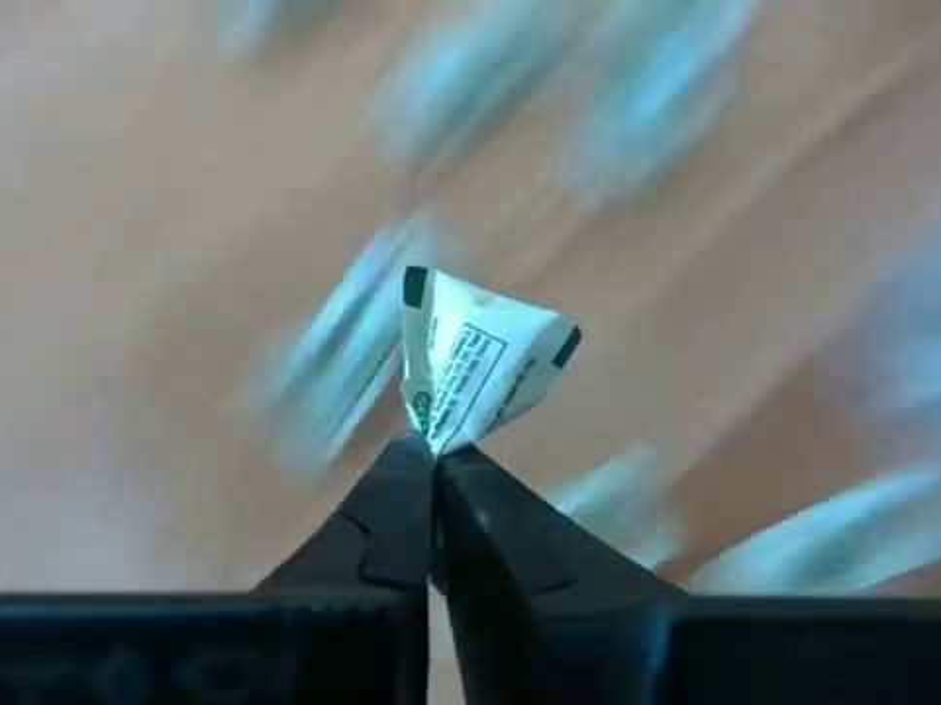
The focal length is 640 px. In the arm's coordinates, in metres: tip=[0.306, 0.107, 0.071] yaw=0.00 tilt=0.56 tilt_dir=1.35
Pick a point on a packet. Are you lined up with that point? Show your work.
Packet: at (489, 343)
Where the gripper would land: (382, 474)
Gap right in the image ≈ 0.006 m
Gap up in the image ≈ 0.020 m
Image right, in the arm's axes = (cos(yaw), sin(yaw)) = (cos(0.00), sin(0.00)) = (1.000, 0.000)
Image up, in the arm's axes = (-sin(yaw), cos(yaw)) = (0.000, 1.000)
Move = gap right · image right + gap up · image up = 0.006 · (1.000, 0.000) + 0.020 · (0.000, 1.000) = (0.006, 0.020) m
Goal = tip + move = (0.306, 0.107) + (0.006, 0.020) = (0.312, 0.127) m
Distance to move = √(0.006² + 0.020²) = 0.021 m
Lined up (within 0.02 m)? 0.021 ≥ 0.02, so no
